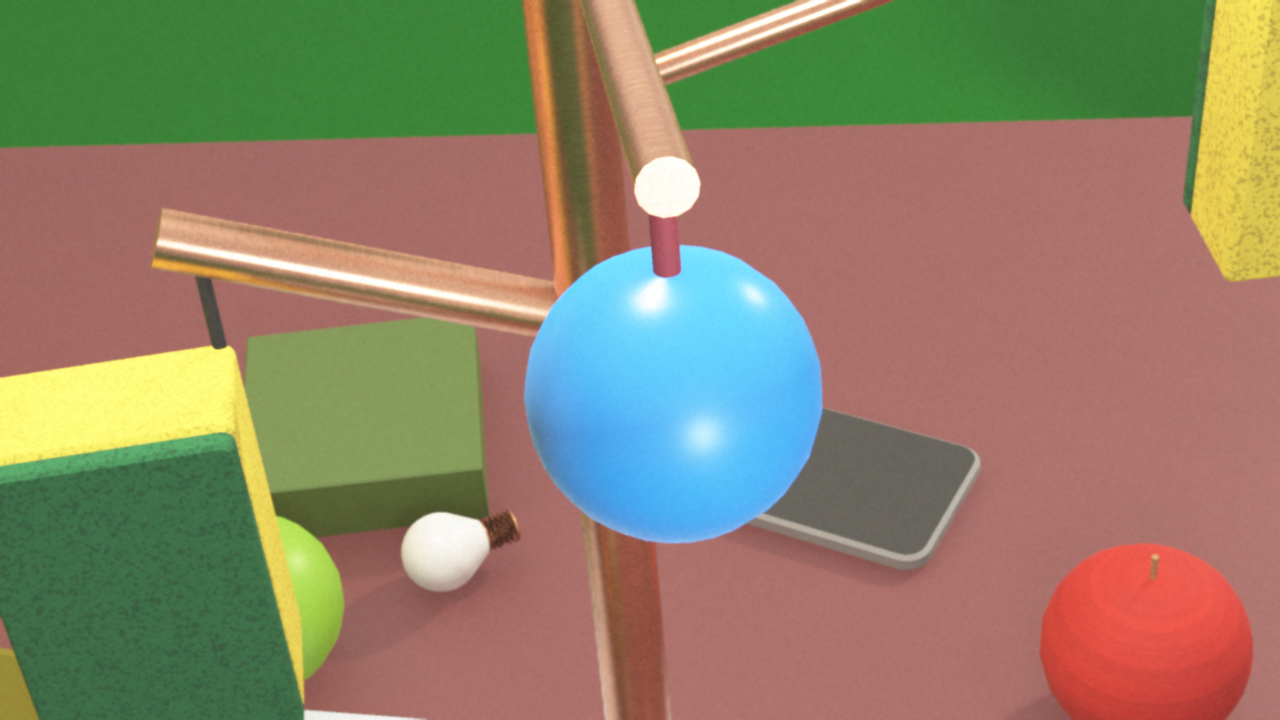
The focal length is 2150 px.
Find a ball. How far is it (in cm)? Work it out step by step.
Position in the image: (673, 395)
Endpoints: (524, 394), (821, 394)
Apparent span = 821 - 524 = 297 px
Actual span: about 3.9 cm
Depth = focal length * actual span / apparent span = 2150 * 3.9 / 297 = 28.2 cm
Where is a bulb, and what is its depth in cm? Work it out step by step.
Position in the image: (453, 547)
Endpoints: (435, 513), (477, 566)
Apparent span = sqrt((477 - 435)^2 + (566 - 513)^2) = 68 px
Actual span: about 2.7 cm
Depth = focal length * actual span / apparent span = 2150 * 2.7 / 68 = 85.4 cm
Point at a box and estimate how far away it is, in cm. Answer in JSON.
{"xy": [370, 424], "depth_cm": 91.6}
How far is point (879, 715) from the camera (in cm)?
80.8
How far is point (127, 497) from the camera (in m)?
0.476
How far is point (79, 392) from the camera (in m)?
0.490
